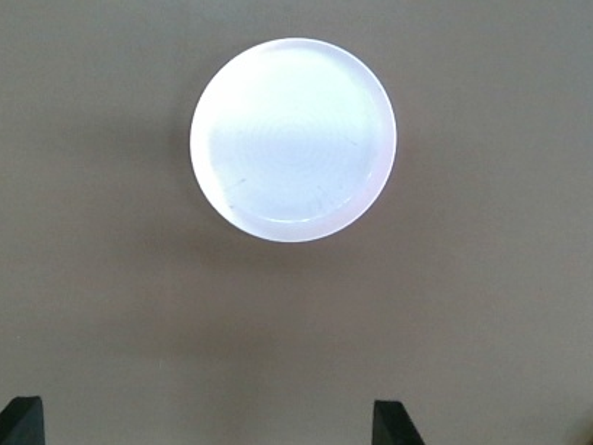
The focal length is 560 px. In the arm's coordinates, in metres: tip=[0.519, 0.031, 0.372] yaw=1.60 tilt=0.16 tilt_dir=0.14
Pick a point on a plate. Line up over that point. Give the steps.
Plate: at (293, 142)
Where the gripper would land: (227, 168)
Offset right in the image ~ 0.060 m
Offset up in the image ~ 0.022 m
Image right, in the arm's axes = (cos(yaw), sin(yaw)) = (cos(1.60), sin(1.60)) = (-0.029, 1.000)
Image up, in the arm's axes = (-sin(yaw), cos(yaw)) = (-1.000, -0.029)
Move = offset right * image right + offset up * image up = 0.060 * (-0.029, 1.000) + 0.022 * (-1.000, -0.029) = (-0.024, 0.059) m
Goal = tip + move = (0.519, 0.031) + (-0.024, 0.059) = (0.495, 0.090) m
Length of the move = sqrt((-0.024)**2 + 0.059**2) = 0.064 m
Lined up before moving (within 0.02 m)? 0.064 >= 0.02, so no
